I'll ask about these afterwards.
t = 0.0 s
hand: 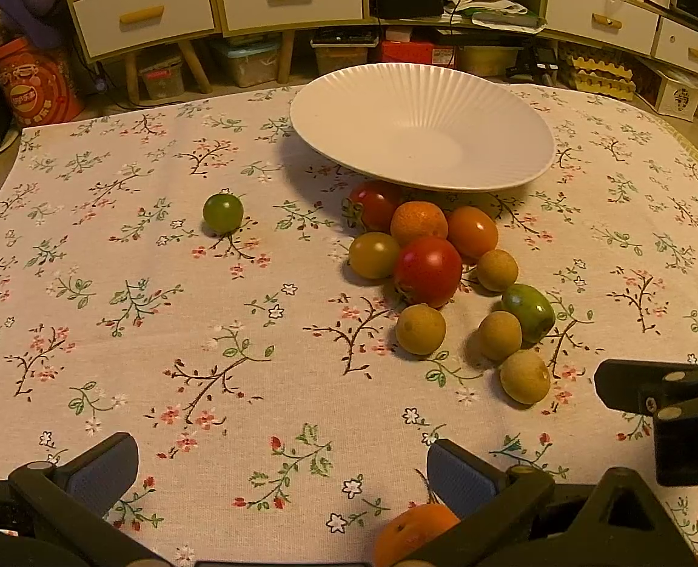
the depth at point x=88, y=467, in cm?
9.4

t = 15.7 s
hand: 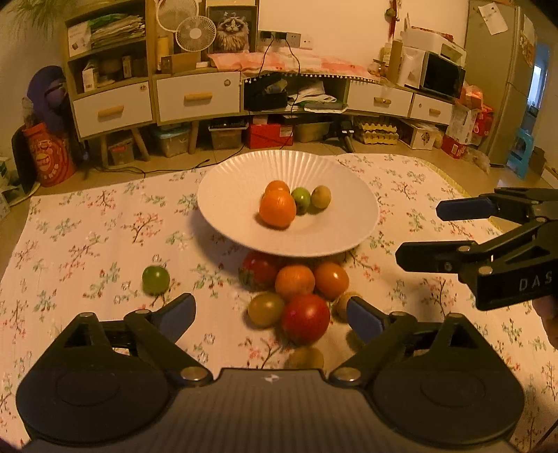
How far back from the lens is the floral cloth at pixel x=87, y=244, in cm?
26.3

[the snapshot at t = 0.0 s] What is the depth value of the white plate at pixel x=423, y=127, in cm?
38.6

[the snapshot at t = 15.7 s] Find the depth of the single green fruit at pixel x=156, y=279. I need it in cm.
22.2

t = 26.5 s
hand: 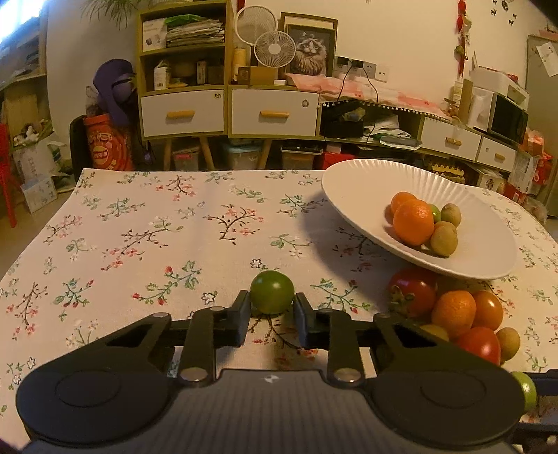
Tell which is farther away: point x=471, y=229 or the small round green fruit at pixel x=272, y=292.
point x=471, y=229

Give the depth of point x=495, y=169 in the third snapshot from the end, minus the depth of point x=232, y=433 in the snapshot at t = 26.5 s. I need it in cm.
28.2

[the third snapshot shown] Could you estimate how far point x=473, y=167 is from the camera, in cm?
117.8

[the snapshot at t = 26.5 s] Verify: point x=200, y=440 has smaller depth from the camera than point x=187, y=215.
yes

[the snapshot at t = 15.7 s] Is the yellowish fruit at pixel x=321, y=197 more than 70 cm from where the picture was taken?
no

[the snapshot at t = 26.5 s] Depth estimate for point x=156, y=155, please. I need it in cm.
111.1

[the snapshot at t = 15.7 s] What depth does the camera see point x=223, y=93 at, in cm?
98.0

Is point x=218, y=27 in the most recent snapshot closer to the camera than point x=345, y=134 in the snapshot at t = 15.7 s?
yes

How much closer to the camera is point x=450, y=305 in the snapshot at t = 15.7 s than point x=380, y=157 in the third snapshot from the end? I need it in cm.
11.9

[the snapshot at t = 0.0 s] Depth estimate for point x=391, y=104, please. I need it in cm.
39.1

